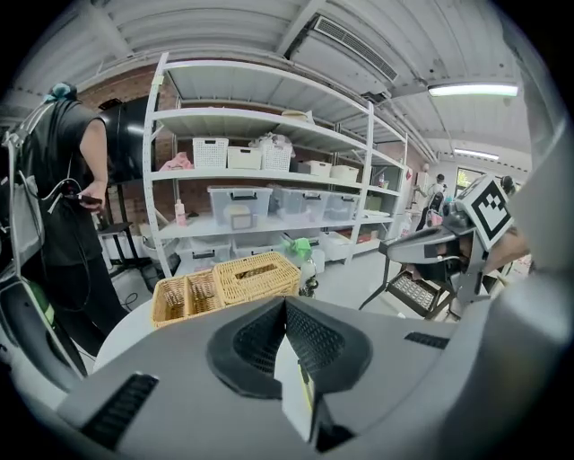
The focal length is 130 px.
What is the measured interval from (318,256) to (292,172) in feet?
2.478

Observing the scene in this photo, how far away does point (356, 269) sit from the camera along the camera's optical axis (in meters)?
1.600

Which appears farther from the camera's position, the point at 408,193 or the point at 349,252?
the point at 408,193

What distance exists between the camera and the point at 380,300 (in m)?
1.124

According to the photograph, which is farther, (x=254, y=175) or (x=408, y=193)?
(x=408, y=193)

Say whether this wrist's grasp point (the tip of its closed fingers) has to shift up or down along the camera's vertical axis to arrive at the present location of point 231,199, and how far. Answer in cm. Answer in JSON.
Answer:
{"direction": "up", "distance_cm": 25.7}

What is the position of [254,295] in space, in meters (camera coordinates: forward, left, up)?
(0.233, 0.056, -0.116)

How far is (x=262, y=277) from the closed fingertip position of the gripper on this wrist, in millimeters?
187

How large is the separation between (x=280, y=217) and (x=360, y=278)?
3.891 feet

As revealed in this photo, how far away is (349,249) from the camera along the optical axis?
57.10 inches

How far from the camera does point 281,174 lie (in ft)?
3.227

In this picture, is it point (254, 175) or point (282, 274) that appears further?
point (254, 175)

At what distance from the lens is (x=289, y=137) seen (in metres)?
1.237

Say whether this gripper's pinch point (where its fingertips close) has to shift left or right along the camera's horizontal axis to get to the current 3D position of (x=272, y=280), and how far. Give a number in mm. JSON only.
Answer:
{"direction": "left", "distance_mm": 35}

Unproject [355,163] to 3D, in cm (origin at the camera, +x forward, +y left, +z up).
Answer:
(195.3, -117.2, 113.7)

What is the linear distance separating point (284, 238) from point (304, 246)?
0.191 m

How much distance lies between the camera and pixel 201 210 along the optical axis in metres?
1.418

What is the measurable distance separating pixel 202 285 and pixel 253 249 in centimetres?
70.4

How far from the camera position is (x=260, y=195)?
0.883m

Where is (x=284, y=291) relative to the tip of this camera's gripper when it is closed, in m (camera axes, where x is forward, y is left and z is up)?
(0.162, 0.008, -0.071)

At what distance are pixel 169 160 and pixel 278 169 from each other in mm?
1196

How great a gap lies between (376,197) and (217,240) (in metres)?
2.275

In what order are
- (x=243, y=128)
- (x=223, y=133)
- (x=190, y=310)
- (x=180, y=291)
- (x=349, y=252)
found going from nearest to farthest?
(x=190, y=310), (x=180, y=291), (x=243, y=128), (x=223, y=133), (x=349, y=252)

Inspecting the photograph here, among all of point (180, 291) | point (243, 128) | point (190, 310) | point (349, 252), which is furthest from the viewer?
point (349, 252)

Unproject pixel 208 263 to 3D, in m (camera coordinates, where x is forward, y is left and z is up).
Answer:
(0.952, 0.590, -0.241)

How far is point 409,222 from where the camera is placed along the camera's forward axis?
66.3cm

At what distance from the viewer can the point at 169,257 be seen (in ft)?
3.470
